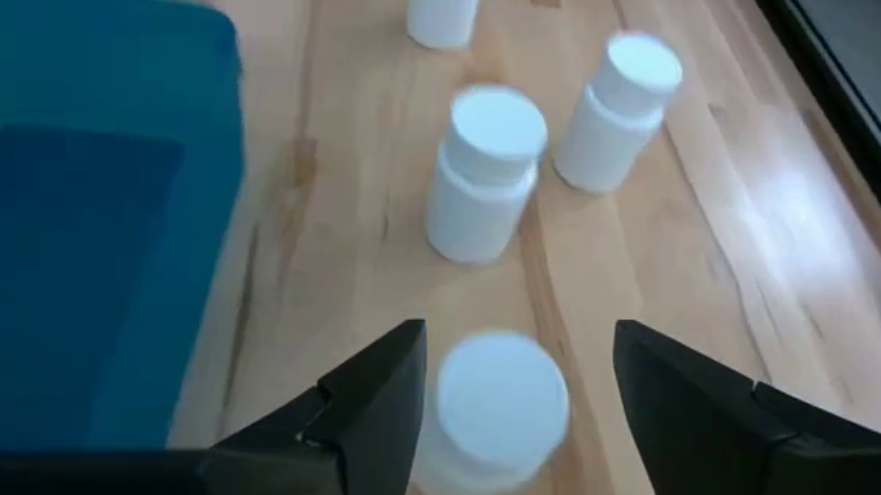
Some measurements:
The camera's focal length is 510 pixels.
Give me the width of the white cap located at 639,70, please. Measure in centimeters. Around 3.4 centimeters.
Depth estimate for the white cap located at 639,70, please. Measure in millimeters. Around 216 millimeters.
